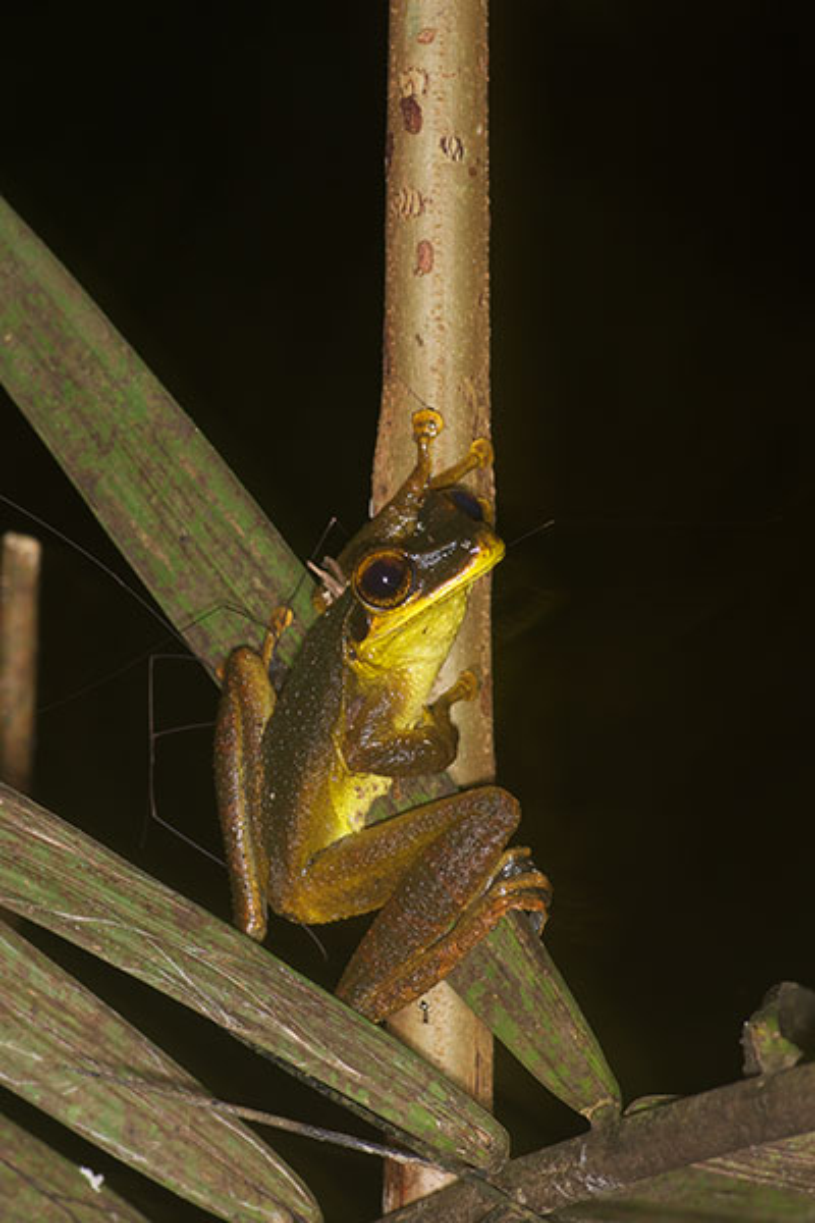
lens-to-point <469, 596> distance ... 0.195 meters.
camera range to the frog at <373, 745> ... 0.197 meters.
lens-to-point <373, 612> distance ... 0.198 meters.
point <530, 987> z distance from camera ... 0.162 meters.
